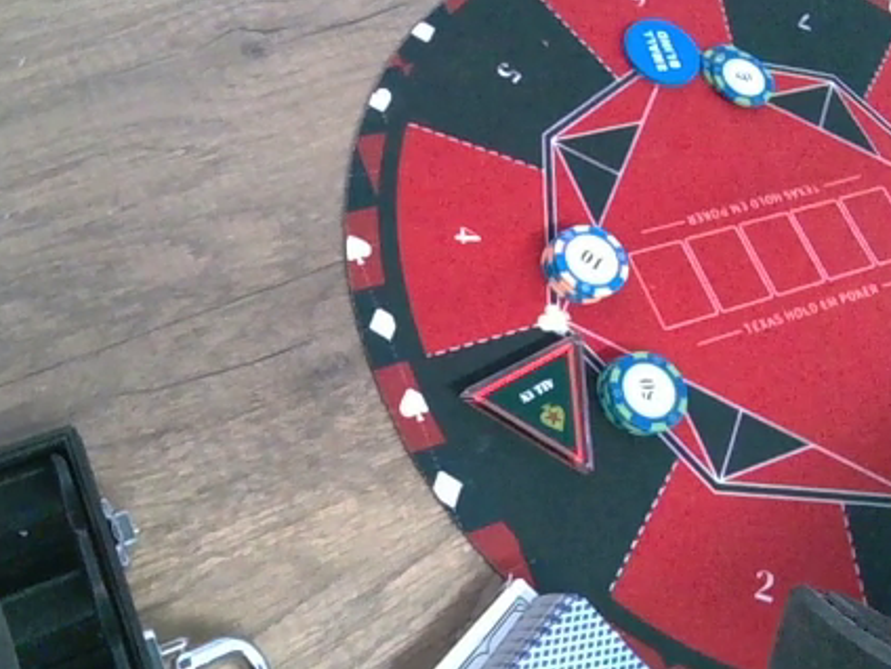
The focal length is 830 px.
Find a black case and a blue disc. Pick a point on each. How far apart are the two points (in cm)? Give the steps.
Black case: pixel (9, 524), depth ≈ 32.1 cm
Blue disc: pixel (658, 47), depth ≈ 49.9 cm
Offset in the image plane ≈ 40.2 cm
Depth offset = 49.9 - 32.1 = 17.8 cm
Distance = √(offset in the image plane² + depth offset²) = √(40.2² + 17.8²) = 44.0 cm
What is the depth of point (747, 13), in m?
0.529
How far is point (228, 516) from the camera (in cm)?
35.3
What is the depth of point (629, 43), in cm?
49.6
